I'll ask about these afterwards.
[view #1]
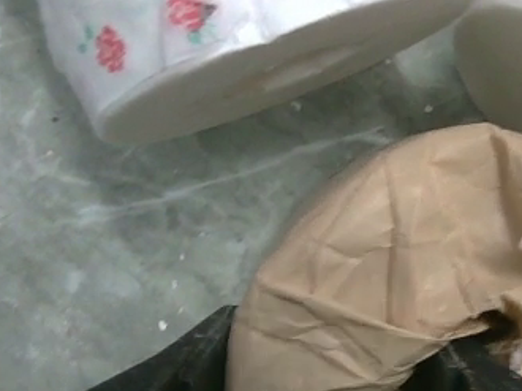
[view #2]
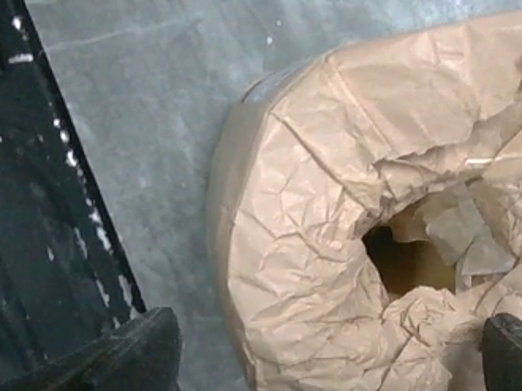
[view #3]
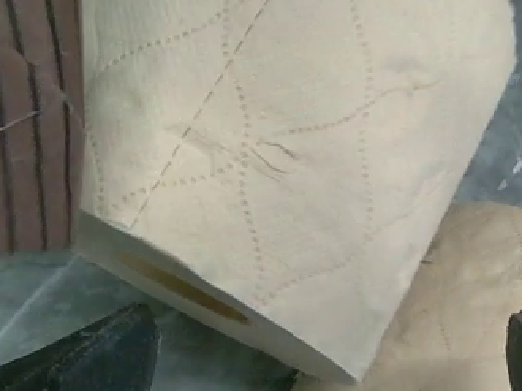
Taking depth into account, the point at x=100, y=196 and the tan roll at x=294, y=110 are 3.9 cm apart.
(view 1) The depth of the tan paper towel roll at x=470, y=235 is 11.2 cm.
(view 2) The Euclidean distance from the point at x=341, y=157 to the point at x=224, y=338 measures 14.5 cm.
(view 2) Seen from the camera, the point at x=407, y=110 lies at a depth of 13.2 cm.
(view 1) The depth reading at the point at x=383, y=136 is 22.7 cm.
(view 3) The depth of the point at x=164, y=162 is 11.3 cm.
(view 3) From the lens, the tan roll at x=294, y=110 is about 12.2 cm away.
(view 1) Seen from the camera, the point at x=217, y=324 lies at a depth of 12.8 cm.
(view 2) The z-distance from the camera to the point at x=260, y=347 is 12.5 cm.
